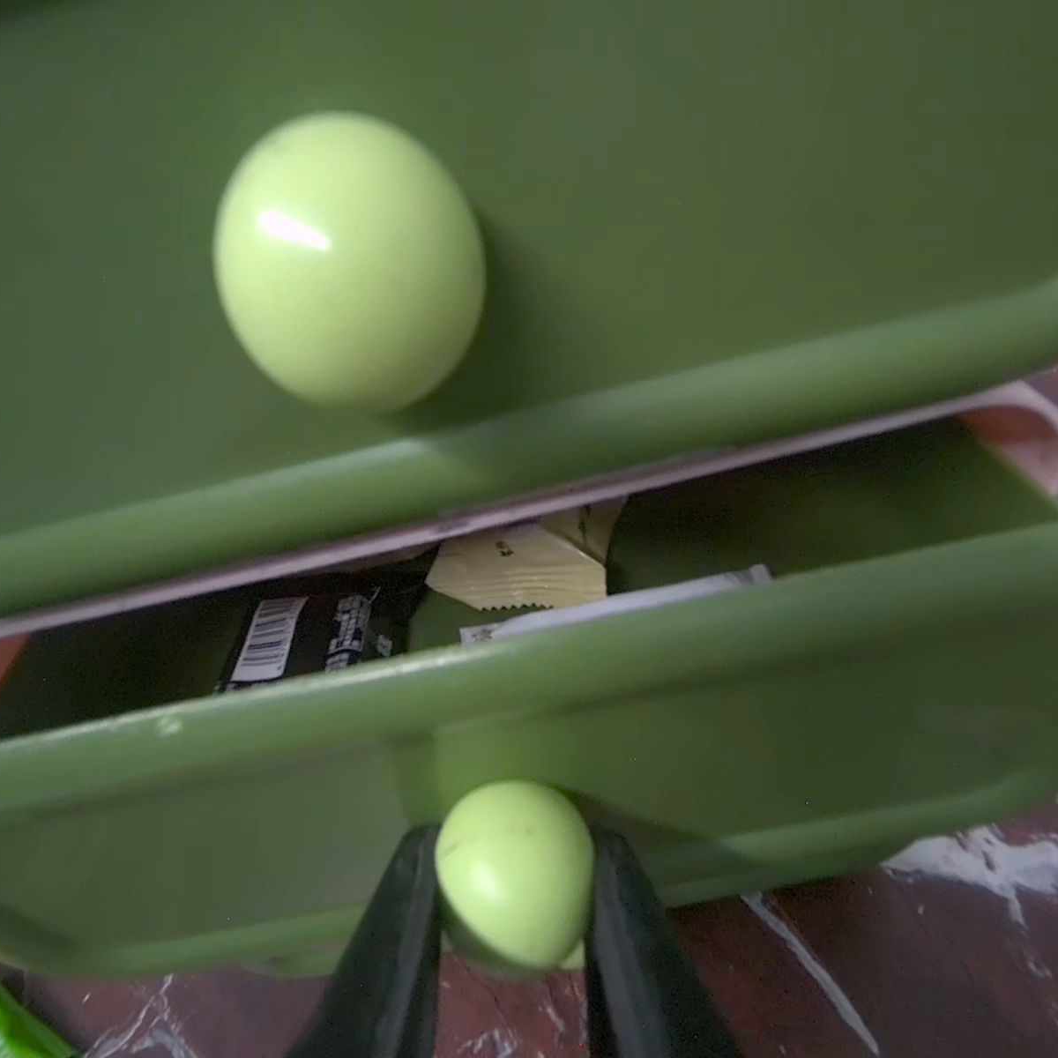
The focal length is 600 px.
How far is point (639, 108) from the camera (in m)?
0.058
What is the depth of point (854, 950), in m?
0.164
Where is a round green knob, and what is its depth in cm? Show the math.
Position in the image: (349, 240)
Edges: (215, 262), (483, 262)
Size in pixels = 483 − 215 = 268 px
Actual size ≈ 2.4 cm
Distance = focal length × actual size ÷ size in pixels = 600 × 2.4 ÷ 268 = 5.4 cm
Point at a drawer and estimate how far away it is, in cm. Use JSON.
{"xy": [814, 718], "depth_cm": 8.6}
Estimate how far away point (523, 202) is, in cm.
6.2
